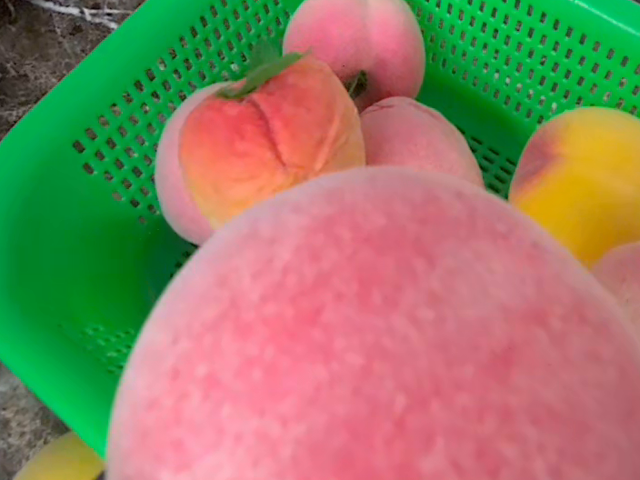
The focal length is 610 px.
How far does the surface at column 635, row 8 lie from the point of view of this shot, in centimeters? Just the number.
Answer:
25.6
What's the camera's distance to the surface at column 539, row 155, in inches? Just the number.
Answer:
10.7
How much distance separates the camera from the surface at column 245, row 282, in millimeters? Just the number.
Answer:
76
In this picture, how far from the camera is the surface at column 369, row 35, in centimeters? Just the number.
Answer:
29.6
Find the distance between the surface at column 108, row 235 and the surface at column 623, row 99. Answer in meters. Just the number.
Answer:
0.262
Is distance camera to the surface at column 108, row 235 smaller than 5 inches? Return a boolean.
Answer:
false
